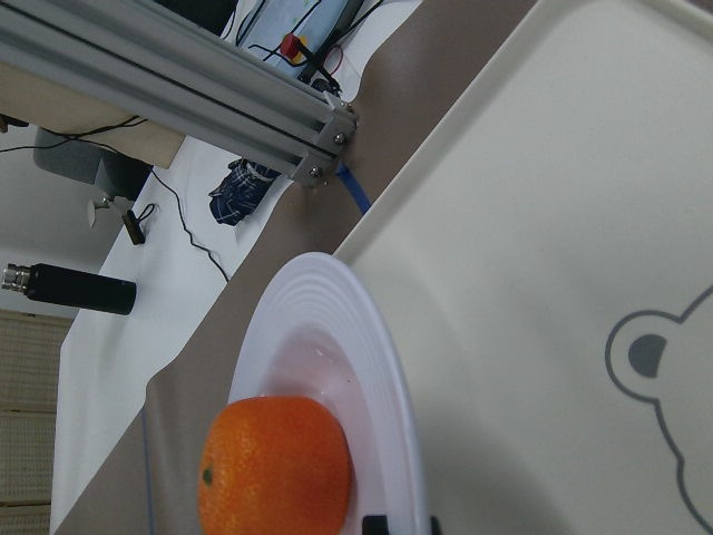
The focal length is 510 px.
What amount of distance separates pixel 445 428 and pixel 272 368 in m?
0.098

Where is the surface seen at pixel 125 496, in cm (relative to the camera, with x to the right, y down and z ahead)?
(-26.4, 26.2, 58.4)

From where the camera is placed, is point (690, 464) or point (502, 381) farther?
point (502, 381)

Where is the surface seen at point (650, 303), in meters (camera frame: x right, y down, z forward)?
(0.117, 0.015, 0.206)

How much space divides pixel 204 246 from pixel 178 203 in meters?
0.185

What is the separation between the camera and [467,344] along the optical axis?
0.882 ft

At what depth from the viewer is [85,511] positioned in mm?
676

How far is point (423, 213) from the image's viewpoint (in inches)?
12.35

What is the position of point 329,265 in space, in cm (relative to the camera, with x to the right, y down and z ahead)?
(-1.0, 0.0, 18.0)

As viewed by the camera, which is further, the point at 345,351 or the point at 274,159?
the point at 274,159

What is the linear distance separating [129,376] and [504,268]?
2.915 ft

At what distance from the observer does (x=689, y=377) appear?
19.0 cm

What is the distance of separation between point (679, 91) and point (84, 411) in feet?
4.122

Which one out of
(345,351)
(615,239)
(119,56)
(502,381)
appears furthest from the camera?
(119,56)

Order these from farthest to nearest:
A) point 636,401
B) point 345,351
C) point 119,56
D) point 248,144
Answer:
point 248,144 > point 119,56 > point 636,401 > point 345,351

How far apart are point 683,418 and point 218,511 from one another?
0.171 metres

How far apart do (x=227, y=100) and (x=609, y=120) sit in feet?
0.774

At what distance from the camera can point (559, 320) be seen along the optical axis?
233 mm

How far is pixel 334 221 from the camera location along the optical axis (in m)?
0.386

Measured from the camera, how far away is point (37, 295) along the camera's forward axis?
925 millimetres

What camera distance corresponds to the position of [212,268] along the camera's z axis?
30.72 inches

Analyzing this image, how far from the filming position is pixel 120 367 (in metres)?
1.018

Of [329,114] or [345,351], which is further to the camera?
[329,114]
